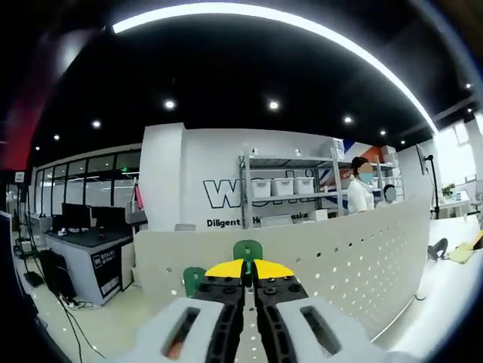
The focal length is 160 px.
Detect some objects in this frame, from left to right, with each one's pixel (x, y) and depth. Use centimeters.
grey metal shelf: [247, 162], 203.4 cm
white storage bin: [261, 188], 212.9 cm
white storage bin: [281, 186], 216.6 cm
white storage bin: [282, 220], 216.1 cm
white storage bin: [303, 185], 219.2 cm
white storage bin: [318, 215], 227.8 cm
white storage bin: [336, 144], 253.9 cm

